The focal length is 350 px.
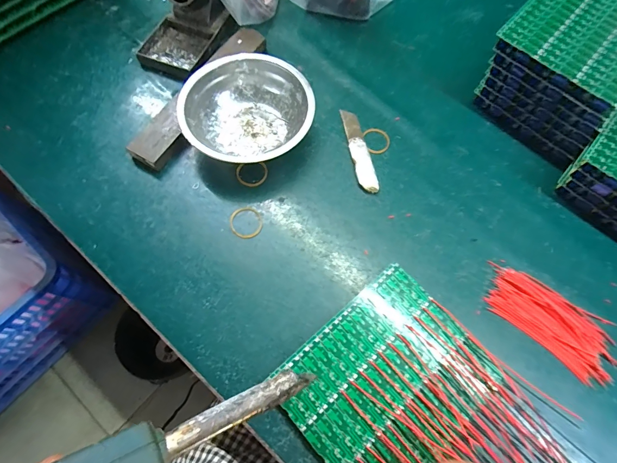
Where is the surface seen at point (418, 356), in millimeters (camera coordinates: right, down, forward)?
(89, 101, 281)

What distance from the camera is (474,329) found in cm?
30.4

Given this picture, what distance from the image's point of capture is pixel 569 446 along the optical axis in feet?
0.892

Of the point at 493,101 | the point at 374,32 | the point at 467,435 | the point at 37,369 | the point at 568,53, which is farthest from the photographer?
the point at 37,369

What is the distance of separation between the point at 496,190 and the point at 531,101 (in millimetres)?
95

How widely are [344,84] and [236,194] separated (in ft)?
0.593

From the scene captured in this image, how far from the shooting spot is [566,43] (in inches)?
12.80

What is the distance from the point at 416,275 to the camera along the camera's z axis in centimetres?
31.7

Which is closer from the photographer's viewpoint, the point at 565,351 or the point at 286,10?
the point at 565,351

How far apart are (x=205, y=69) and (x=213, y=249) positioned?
0.183 meters

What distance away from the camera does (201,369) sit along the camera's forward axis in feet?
0.931

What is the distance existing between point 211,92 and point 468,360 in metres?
0.349

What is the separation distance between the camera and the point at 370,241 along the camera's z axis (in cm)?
33.1

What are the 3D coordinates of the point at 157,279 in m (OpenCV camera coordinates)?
(-0.135, 0.042, 0.310)

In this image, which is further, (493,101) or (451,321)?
(493,101)

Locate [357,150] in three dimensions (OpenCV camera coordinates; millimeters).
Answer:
(51, -84, 362)

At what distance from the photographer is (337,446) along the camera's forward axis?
0.254 m

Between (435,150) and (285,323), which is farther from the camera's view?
(435,150)

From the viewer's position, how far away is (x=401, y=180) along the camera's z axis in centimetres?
35.5

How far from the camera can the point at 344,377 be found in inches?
10.75

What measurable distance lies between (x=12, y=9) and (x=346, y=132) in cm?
39.9

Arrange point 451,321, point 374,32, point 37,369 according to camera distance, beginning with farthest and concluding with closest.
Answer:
1. point 37,369
2. point 374,32
3. point 451,321

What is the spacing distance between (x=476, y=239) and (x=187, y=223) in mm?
277
